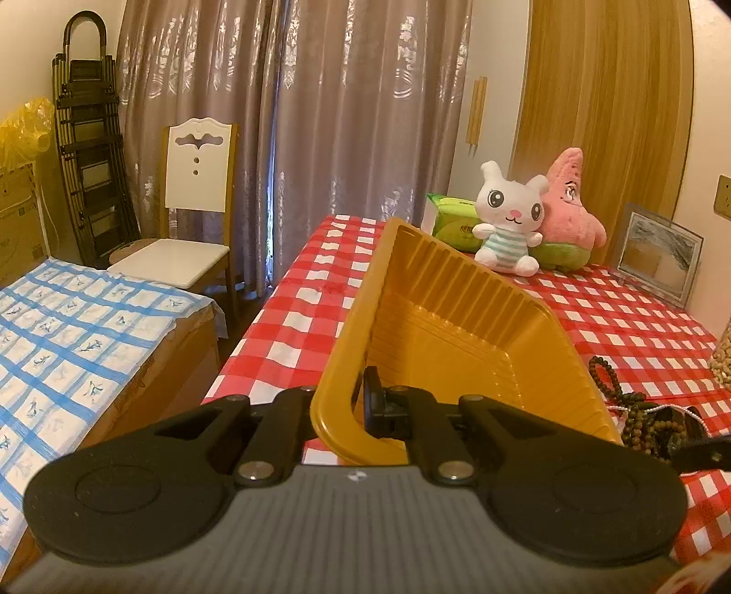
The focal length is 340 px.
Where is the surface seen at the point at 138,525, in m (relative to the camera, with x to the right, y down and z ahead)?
(-0.036, 0.039, 0.037)

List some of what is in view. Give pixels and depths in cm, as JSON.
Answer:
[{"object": "chair", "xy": [177, 260], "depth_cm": 121.0}, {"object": "white rabbit plush", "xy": [507, 219], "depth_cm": 50.4}, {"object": "pink star plush", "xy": [567, 205], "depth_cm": 53.4}, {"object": "green pack", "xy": [450, 219], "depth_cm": 56.9}, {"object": "red checked tablecloth", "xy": [640, 329], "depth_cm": 41.9}, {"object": "yellow plastic tray", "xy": [457, 329], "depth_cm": 33.9}]

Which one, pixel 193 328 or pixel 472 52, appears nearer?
pixel 193 328

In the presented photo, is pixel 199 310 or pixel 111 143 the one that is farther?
pixel 111 143

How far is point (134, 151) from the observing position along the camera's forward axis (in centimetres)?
155.0

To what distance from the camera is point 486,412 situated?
0.084 meters

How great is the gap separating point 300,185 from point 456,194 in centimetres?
71.4

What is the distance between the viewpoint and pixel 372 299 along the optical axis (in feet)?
0.599

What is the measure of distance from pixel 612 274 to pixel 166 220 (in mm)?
1687

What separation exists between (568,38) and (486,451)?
0.793 metres

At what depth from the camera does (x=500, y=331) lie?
338 mm

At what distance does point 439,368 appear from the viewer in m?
0.273

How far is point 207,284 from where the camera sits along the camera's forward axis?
123.6cm

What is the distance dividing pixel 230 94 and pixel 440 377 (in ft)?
5.211

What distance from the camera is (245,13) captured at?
1140 mm

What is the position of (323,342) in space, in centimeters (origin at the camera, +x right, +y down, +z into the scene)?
(-3.2, 5.0, 32.2)

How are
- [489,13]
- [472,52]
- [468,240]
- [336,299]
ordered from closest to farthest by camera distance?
[336,299]
[468,240]
[489,13]
[472,52]

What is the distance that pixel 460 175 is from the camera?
1.160m
